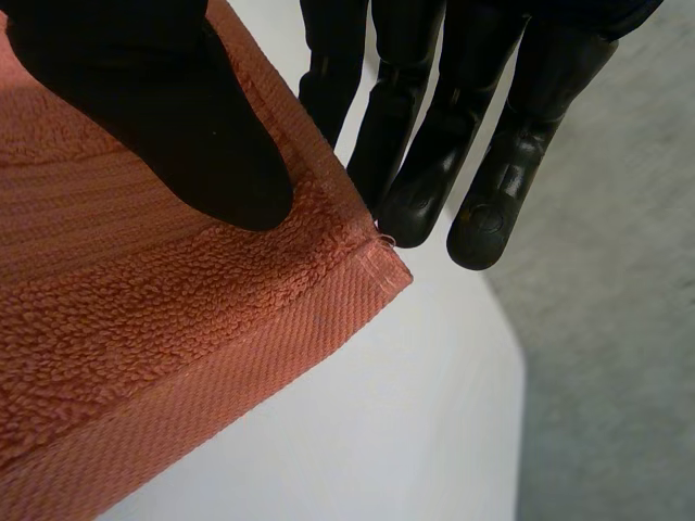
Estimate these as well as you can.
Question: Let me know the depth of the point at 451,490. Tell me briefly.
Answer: 28.9 cm or so.

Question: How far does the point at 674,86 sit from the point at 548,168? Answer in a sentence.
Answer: The distance is about 14.0 cm.

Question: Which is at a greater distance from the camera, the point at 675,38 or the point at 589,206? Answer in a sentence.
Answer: The point at 589,206 is deeper.

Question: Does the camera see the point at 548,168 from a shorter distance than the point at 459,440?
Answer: No.

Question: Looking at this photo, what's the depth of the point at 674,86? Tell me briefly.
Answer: Depth: 43.8 cm.

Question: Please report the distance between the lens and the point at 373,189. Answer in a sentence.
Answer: I'd estimate 14.7 cm.

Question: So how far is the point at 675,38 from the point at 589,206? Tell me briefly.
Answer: About 18.3 cm.

